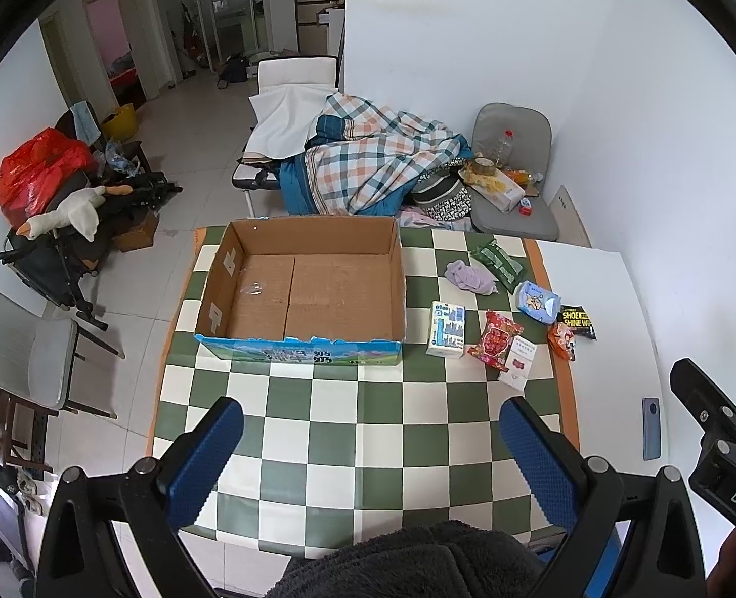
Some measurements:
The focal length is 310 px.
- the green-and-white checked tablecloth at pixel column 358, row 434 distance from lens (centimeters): 50
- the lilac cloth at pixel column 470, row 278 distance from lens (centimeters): 62
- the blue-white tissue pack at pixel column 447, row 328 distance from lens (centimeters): 55
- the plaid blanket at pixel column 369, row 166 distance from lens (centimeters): 111
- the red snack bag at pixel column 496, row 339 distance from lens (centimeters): 56
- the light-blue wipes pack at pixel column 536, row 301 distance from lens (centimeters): 61
